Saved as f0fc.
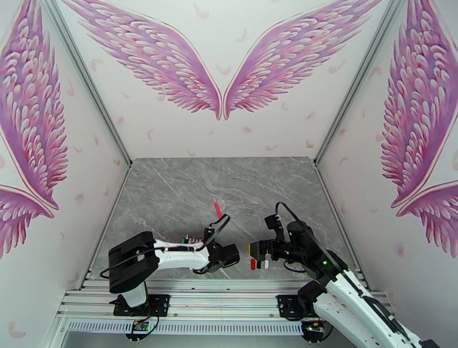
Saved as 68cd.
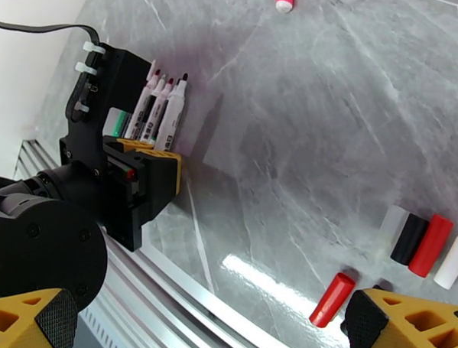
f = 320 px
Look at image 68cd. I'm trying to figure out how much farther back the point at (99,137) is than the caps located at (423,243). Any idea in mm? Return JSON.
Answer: {"answer_mm": 48}
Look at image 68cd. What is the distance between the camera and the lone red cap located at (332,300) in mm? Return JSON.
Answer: {"answer_mm": 195}
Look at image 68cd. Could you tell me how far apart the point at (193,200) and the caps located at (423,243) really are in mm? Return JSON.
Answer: {"answer_mm": 205}
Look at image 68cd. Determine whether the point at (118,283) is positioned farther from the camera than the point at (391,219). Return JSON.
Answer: {"answer": true}
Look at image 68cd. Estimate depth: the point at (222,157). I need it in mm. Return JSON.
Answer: {"answer_mm": 289}
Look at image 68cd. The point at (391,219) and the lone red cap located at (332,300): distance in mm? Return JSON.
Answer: {"answer_mm": 65}
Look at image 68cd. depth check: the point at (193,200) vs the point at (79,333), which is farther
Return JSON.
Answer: {"answer": "point at (79,333)"}
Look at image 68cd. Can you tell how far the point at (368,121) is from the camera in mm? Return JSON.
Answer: {"answer_mm": 214}
